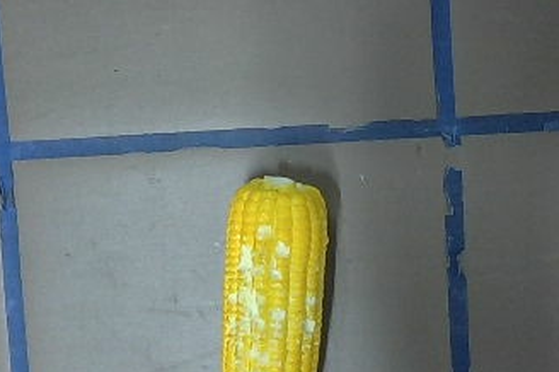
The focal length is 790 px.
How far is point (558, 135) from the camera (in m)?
0.411
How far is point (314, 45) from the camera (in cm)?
41.4
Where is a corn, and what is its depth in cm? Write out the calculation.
Location: (275, 273)
Edges: (223, 350), (318, 355)
Apparent size = sqrt((318 - 223)**2 + (355 - 350)**2) = 95 px
Actual size ~ 4.7 cm
Depth = focal length * actual size / apparent size = 790 * 4.7 / 95 = 39.1 cm
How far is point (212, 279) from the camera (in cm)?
42.7
